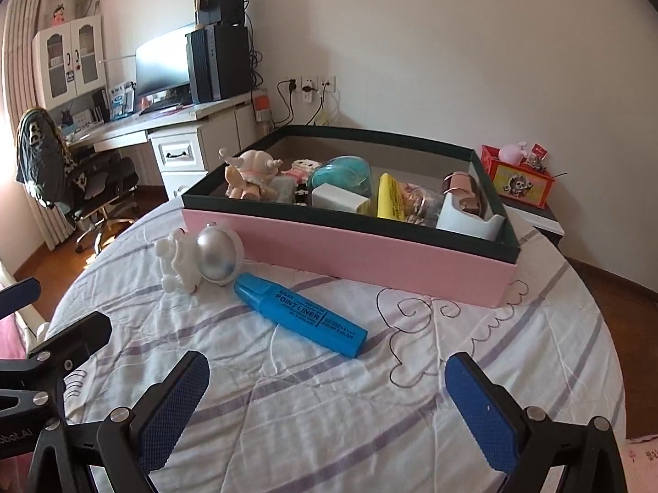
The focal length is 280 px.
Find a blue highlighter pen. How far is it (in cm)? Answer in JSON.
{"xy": [270, 299], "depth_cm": 19.2}
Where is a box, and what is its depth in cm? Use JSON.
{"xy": [438, 264], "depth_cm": 19.0}
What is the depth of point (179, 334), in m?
0.182
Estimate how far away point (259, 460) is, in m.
0.123
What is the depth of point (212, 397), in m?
0.149
